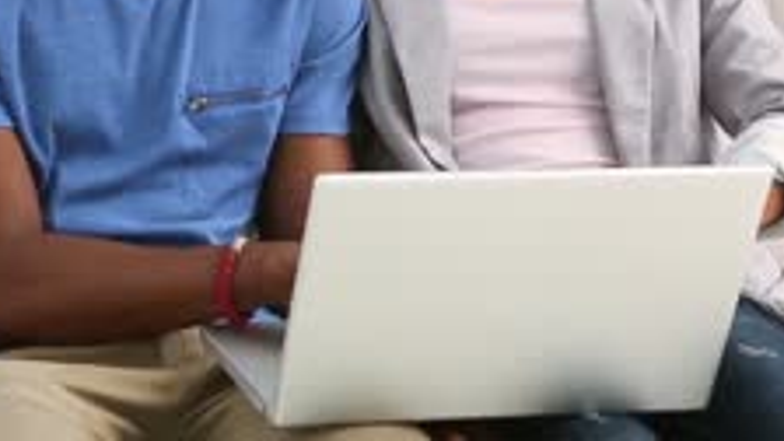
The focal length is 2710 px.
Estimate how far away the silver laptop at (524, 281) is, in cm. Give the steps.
Opposite edges: (209, 331), (733, 320)
Real size ≈ 34.7 cm
Size in the image = √((733 - 209)² + (331 - 320)²) = 524 px
Depth = focal length × real size / size in the image = 2710 × 34.7 / 524 = 179.5 cm
